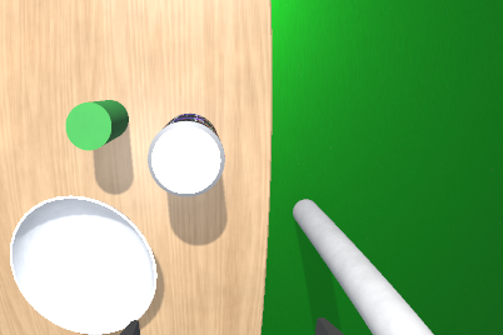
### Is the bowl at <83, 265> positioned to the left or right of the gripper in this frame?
left

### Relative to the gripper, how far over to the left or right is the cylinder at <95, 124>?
11 centimeters to the left

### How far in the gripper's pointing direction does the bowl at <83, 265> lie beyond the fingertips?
32 centimeters

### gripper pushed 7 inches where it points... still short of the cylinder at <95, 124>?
yes

